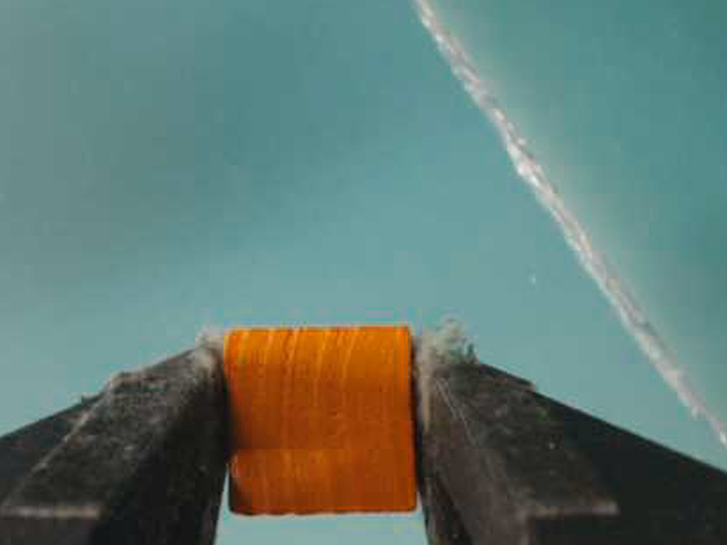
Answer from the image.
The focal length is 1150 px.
The z-distance from the camera to point <4, 496> is 9.2 centimeters.
Point <465, 196> sits 30.1 centimeters from the camera.
The camera's distance to point <639, 153> comes out to 30.1 centimeters.
The photo places point <719, 393> at a depth of 29.7 centimeters.
